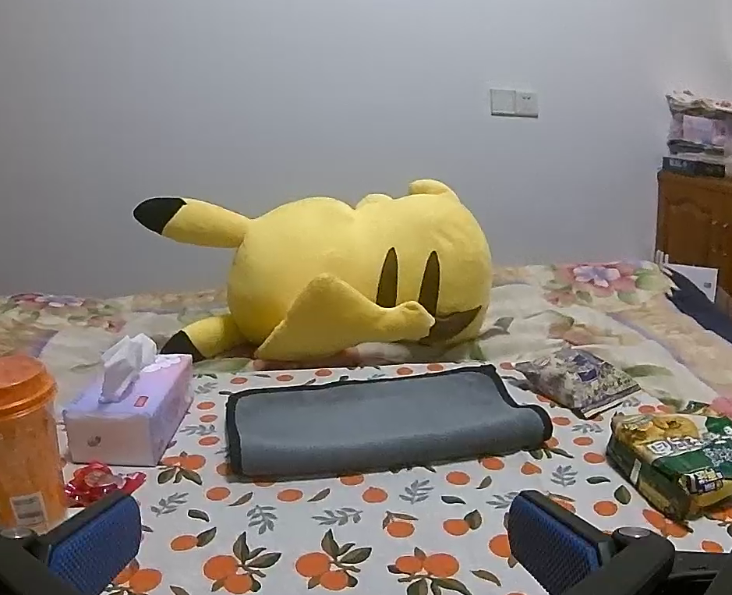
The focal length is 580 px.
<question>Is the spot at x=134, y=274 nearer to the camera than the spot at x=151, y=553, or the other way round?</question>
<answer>spot at x=151, y=553</answer>
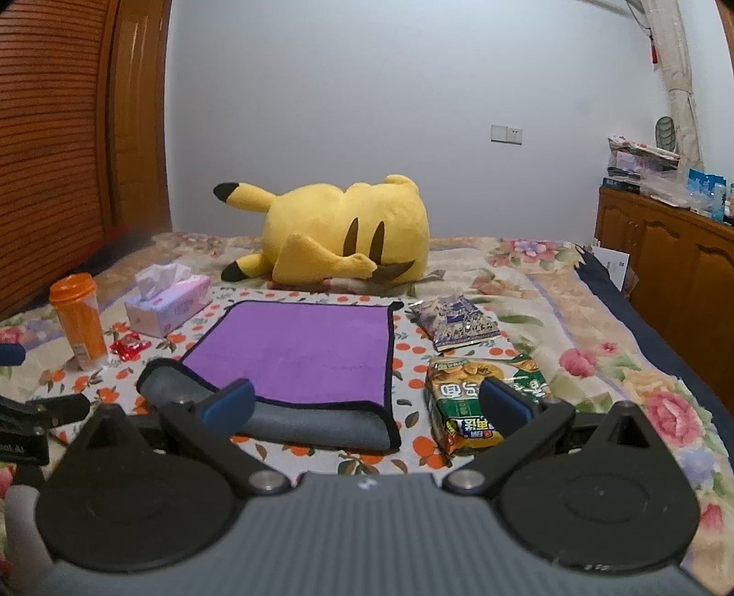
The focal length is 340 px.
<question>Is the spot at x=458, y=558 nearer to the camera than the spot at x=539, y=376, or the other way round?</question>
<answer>spot at x=458, y=558</answer>
